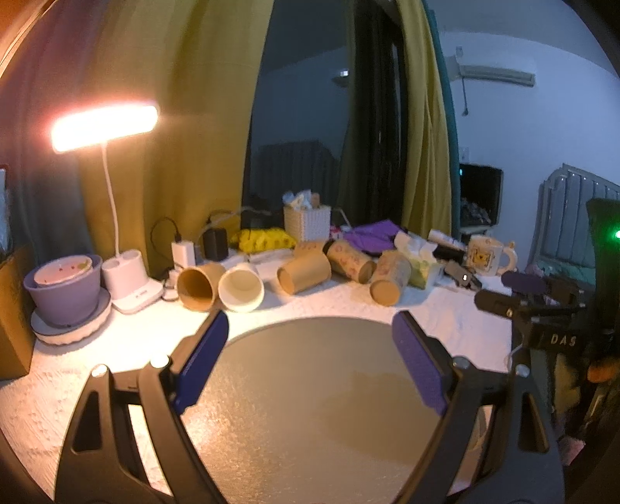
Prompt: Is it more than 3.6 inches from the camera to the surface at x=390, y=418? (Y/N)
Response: Y.

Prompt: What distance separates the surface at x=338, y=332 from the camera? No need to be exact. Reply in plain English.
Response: Approximately 13 inches.

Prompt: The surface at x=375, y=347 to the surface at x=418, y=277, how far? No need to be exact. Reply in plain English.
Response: My estimate is 8 inches.

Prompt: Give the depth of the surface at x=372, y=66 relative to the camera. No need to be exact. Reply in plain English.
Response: Close to 39 inches.

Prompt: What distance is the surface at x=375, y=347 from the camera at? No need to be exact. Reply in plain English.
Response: The depth is 12 inches.

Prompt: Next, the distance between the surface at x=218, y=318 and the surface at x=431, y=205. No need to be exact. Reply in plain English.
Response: roughly 50 inches

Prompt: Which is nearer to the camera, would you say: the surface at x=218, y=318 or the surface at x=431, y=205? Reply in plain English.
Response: The surface at x=218, y=318 is closer to the camera.

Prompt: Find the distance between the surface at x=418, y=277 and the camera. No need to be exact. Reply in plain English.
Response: 17 inches.

